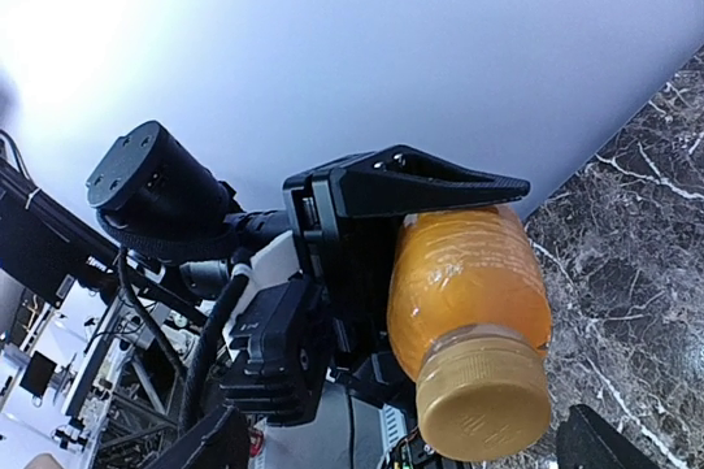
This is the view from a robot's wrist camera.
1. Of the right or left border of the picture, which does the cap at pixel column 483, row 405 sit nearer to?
right
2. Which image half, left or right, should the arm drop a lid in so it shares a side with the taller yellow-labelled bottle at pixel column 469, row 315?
right
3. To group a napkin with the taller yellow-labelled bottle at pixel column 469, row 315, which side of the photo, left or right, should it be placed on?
right
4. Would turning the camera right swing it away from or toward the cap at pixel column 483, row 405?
toward
